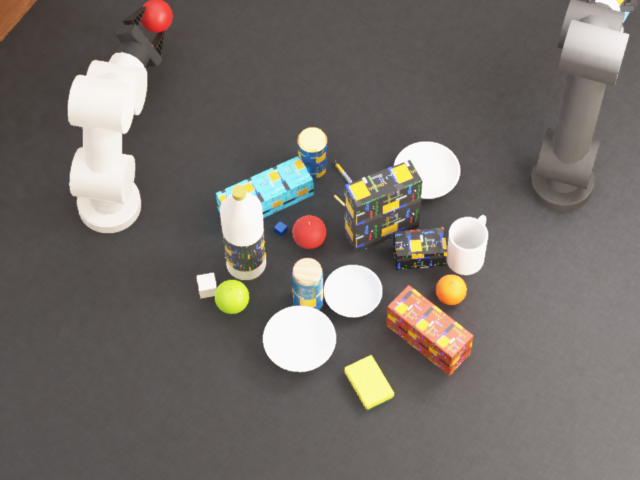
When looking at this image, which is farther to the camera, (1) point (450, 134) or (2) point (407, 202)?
(1) point (450, 134)

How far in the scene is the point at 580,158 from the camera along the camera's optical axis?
11.489ft

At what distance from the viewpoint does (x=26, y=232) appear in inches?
142.31

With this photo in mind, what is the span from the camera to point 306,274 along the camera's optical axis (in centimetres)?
338.8

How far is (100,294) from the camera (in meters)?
3.54

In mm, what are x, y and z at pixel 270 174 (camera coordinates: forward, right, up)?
(3602, -111, 147)

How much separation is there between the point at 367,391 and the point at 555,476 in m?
0.43

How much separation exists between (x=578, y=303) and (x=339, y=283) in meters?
0.53

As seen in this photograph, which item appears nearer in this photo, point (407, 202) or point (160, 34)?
point (407, 202)

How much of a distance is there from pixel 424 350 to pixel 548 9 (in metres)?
0.99

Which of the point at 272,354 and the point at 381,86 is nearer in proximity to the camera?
the point at 272,354

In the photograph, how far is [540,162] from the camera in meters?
3.53

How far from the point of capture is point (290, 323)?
3.48 m

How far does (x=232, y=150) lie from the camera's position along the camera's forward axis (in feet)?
12.20

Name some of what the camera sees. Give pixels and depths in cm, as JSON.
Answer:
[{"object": "bowl", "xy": [353, 291], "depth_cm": 353.0}]

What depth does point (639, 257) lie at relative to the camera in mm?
3571

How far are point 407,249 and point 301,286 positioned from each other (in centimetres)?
27.1

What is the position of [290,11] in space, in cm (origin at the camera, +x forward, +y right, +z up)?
(391.4, -7.2, 55.9)
